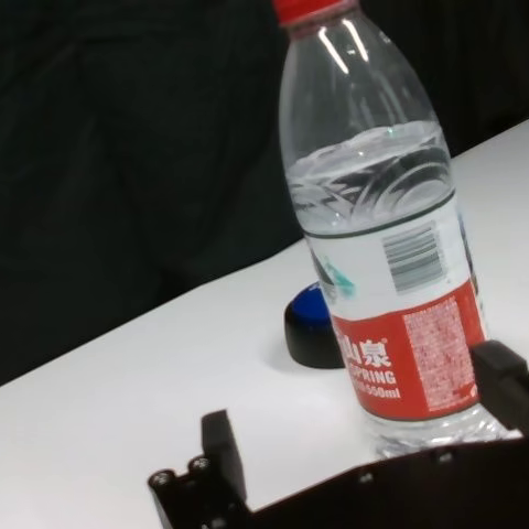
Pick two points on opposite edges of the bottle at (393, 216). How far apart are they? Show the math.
Real size ≈ 5.9 cm
Endpoints: (306, 235), (456, 204)
Size in pixels = √((456 − 306)² + (235 − 204)²) = 153 px
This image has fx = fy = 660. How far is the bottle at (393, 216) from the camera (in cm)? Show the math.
Depth = focal length × real size ÷ size in pixels = 660 × 5.9 ÷ 153 = 25.5 cm
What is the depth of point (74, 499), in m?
0.39
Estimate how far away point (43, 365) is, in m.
0.61
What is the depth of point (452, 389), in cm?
28.1
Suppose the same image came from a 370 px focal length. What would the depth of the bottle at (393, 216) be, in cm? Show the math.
Depth = focal length × real size ÷ size in pixels = 370 × 5.9 ÷ 153 = 14.3 cm
